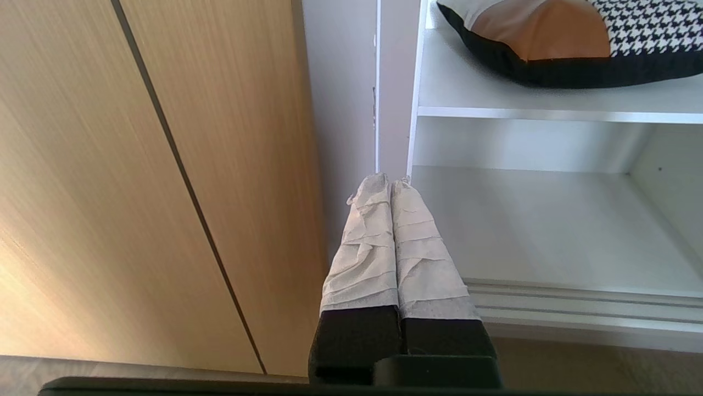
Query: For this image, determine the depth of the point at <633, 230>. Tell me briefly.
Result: Estimated at 0.95 m.
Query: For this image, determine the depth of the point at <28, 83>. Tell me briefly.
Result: Estimated at 0.38 m.
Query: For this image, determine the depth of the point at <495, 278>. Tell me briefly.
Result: Estimated at 0.86 m.
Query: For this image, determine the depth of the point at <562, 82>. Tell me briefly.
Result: Estimated at 0.63 m.
